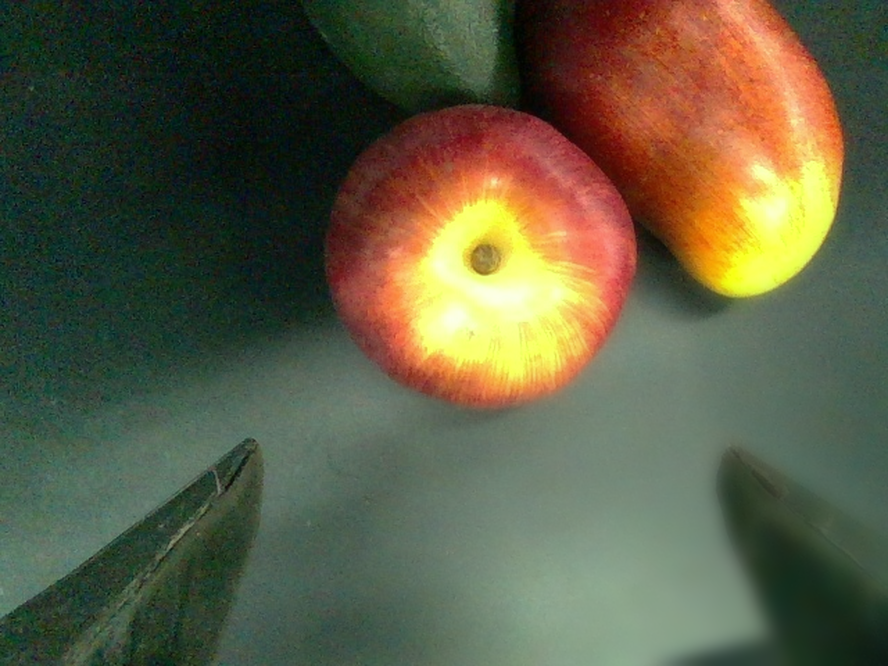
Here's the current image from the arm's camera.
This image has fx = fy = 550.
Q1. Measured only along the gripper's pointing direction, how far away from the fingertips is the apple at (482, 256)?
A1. 48 mm.

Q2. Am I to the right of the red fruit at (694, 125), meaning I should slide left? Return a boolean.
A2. False

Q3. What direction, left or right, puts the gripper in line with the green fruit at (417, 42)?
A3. Left.

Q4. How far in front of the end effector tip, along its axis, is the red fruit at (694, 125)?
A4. 76 mm.

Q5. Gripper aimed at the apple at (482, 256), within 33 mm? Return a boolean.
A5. True

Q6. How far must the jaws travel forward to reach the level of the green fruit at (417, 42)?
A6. 100 mm.

